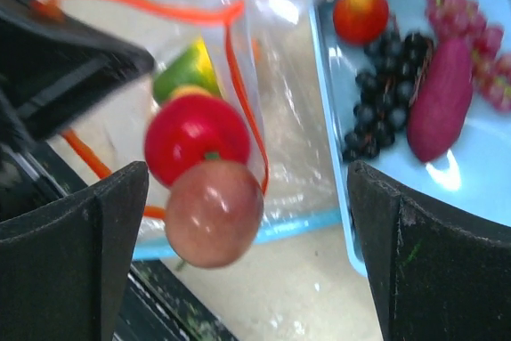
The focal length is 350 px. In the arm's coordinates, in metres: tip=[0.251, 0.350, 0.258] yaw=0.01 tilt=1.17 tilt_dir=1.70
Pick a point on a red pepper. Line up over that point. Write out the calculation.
Red pepper: at (195, 126)
Going straight down, the gripper lands at: (309, 201)
Error right in the picture ≈ -0.056 m
Error up in the picture ≈ 0.041 m
Picture right, in the arm's axes = (cos(yaw), sin(yaw)) = (cos(0.01), sin(0.01)) = (1.000, 0.010)
Picture up, in the arm's axes = (-sin(yaw), cos(yaw)) = (-0.010, 1.000)
Move = error right · picture right + error up · picture up = -0.056 · (1.000, 0.010) + 0.041 · (-0.010, 1.000) = (-0.056, 0.040) m
Goal = tip + move = (0.251, 0.350) + (-0.056, 0.040) = (0.195, 0.390) m
Distance to move = √((-0.056)² + 0.040²) = 0.069 m
Lined up to begin with (within 0.02 m)? 0.069 ≥ 0.02, so no
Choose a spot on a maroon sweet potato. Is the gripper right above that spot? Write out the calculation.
Maroon sweet potato: at (438, 109)
Going straight down, the gripper lands at: (309, 201)
Error right in the picture ≈ 0.123 m
Error up in the picture ≈ 0.075 m
Picture right, in the arm's axes = (cos(yaw), sin(yaw)) = (cos(0.01), sin(0.01)) = (1.000, 0.010)
Picture up, in the arm's axes = (-sin(yaw), cos(yaw)) = (-0.010, 1.000)
Move = error right · picture right + error up · picture up = 0.123 · (1.000, 0.010) + 0.075 · (-0.010, 1.000) = (0.122, 0.076) m
Goal = tip + move = (0.251, 0.350) + (0.122, 0.076) = (0.373, 0.426) m
Distance to move = √(0.122² + 0.076²) = 0.144 m
Lined up (within 0.02 m)? 0.144 ≥ 0.02, so no
